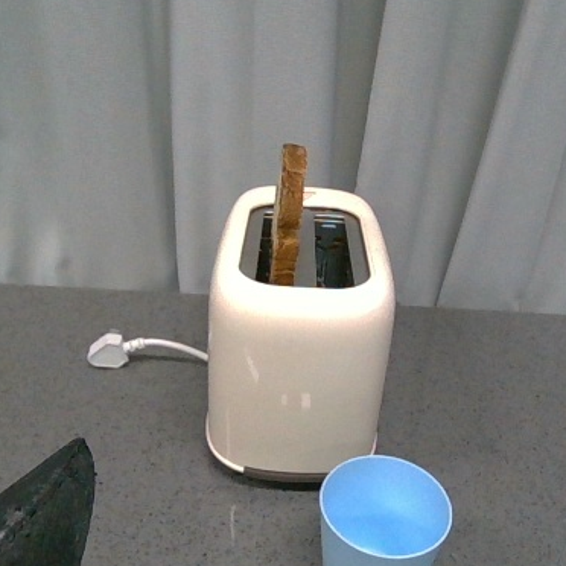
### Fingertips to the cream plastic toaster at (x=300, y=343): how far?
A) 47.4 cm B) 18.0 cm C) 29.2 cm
C

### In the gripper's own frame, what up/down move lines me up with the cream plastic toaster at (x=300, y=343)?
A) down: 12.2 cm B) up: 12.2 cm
A

